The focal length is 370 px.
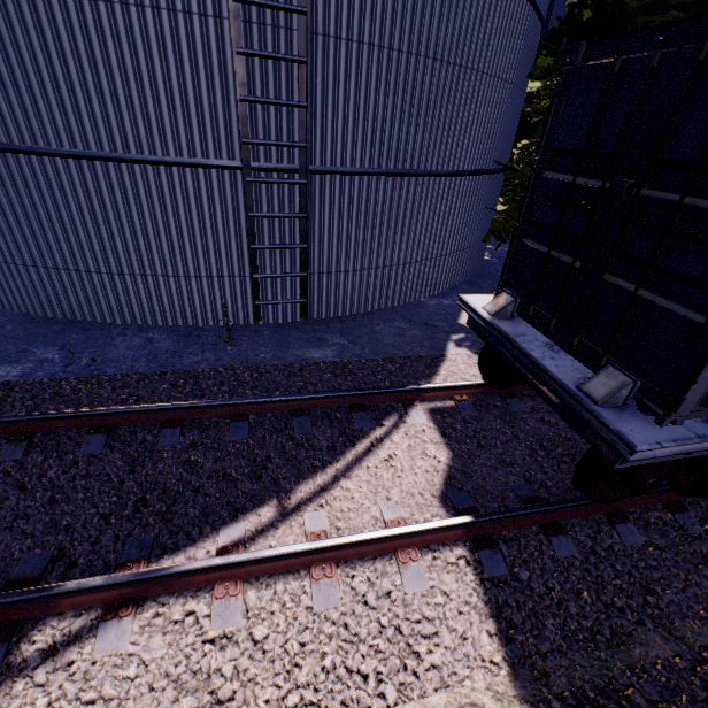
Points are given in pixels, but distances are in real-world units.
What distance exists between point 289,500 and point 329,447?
2.78 feet

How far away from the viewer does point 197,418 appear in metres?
4.68

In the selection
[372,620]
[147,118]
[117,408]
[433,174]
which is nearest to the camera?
[372,620]

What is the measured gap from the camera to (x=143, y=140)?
5487mm

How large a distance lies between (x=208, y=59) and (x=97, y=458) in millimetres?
5368

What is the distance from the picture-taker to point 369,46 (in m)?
5.67

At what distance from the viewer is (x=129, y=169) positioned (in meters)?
5.66

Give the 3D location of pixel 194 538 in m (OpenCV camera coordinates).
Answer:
(-1.44, 1.68, 3.35)

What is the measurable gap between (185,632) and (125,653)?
39 centimetres

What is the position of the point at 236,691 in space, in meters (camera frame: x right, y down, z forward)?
(-0.81, 2.33, 2.52)

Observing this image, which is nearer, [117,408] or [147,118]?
[117,408]

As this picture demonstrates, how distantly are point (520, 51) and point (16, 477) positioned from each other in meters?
11.2

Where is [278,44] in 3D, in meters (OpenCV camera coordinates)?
(-1.05, -4.35, 5.24)

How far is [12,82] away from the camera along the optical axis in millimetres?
5100

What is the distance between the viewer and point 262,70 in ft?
17.5

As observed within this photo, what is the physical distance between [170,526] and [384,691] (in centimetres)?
225

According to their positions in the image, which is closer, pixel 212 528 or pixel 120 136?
pixel 212 528

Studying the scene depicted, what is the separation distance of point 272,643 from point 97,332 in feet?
20.0

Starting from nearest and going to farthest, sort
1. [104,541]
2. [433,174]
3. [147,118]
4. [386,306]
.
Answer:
[104,541]
[147,118]
[433,174]
[386,306]

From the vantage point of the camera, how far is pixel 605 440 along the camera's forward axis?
2876mm

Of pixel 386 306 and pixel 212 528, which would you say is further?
pixel 386 306

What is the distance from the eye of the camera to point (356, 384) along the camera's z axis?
18.1 ft

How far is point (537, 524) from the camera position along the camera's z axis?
365 centimetres
